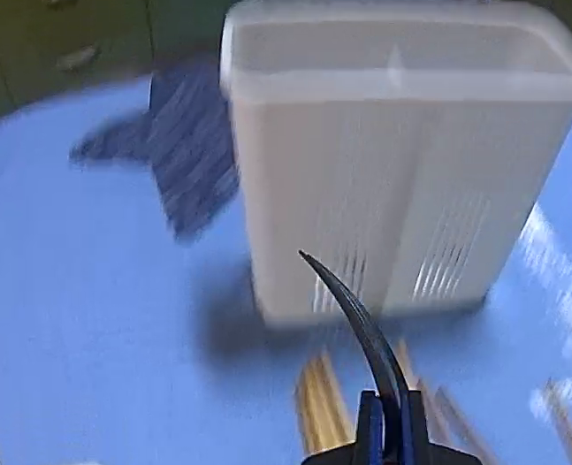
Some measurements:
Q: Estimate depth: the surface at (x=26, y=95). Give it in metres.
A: 1.483 m
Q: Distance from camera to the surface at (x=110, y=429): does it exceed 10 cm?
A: yes
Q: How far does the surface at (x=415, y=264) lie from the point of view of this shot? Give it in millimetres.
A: 263 mm
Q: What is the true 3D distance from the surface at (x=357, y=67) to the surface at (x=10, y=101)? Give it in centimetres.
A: 154.6 cm
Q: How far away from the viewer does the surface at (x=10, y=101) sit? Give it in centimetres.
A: 146.2 cm
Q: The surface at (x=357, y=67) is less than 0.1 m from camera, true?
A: no
